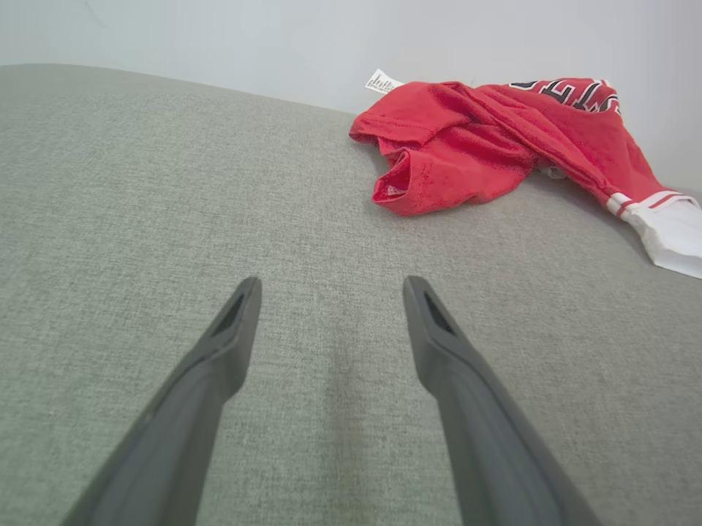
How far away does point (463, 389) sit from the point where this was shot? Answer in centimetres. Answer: 7.1 cm
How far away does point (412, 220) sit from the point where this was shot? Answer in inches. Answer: 8.7 in
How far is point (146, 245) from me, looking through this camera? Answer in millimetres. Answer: 159 mm
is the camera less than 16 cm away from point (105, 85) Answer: No
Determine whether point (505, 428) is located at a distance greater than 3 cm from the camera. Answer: Yes
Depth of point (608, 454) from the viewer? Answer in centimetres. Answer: 14.5 cm
